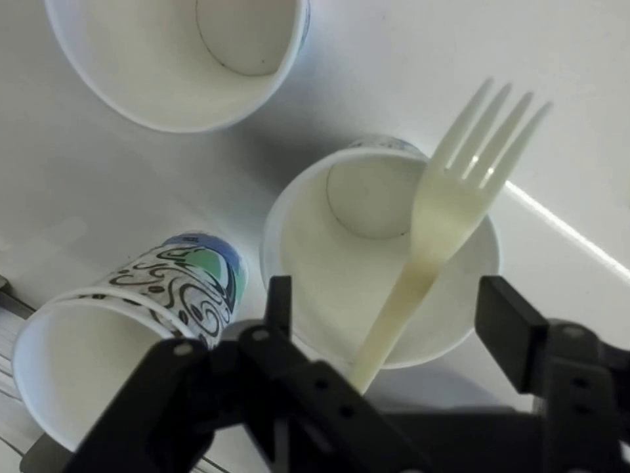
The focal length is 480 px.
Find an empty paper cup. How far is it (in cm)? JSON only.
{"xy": [152, 73], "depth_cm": 19.4}
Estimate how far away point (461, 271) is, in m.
0.18
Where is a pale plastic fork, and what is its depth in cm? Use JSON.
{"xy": [440, 223], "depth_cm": 15.6}
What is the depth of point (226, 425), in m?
0.12
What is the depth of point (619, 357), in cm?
11.9
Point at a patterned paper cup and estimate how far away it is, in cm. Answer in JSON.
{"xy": [330, 289], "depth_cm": 22.1}
